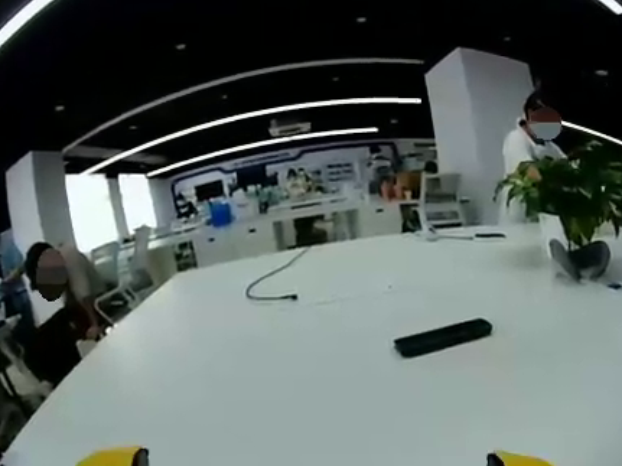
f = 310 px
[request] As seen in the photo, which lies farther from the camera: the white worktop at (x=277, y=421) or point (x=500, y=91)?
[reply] Point (x=500, y=91), by depth.
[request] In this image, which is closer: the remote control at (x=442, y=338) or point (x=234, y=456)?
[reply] The closer one is point (x=234, y=456).
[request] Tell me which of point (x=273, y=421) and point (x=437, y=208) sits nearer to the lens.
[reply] Point (x=273, y=421) is nearer.
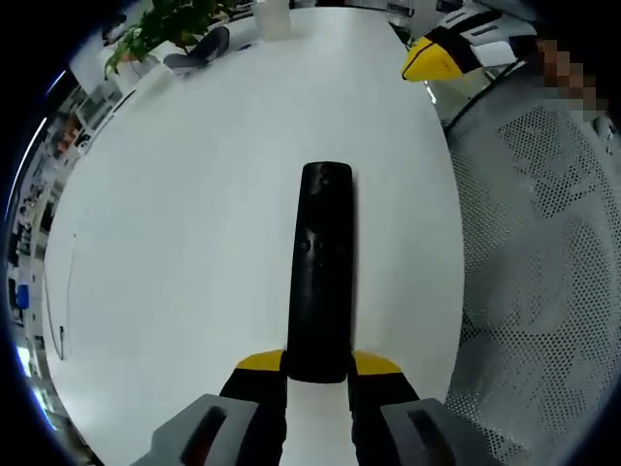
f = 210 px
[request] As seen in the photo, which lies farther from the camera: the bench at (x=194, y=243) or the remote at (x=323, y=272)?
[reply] The bench, by depth.
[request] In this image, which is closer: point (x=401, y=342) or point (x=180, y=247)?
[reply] The closer one is point (x=401, y=342).
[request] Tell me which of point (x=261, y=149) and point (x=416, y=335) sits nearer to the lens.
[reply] Point (x=416, y=335) is nearer.
